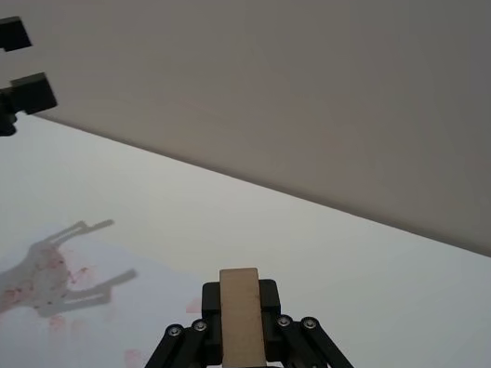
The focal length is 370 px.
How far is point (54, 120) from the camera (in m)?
0.602
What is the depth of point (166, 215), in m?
0.404
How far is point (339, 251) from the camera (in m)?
0.350
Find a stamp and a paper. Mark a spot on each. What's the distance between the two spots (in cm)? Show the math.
Stamp: at (240, 328), depth ≈ 14.6 cm
Paper: at (54, 276), depth ≈ 34.6 cm
Offset across the image ≈ 17.2 cm
Depth offset = 34.6 - 14.6 = 20.0 cm
Total distance = √(offset across the image² + depth offset²) = √(17.2² + 20.0²) = 26.4 cm
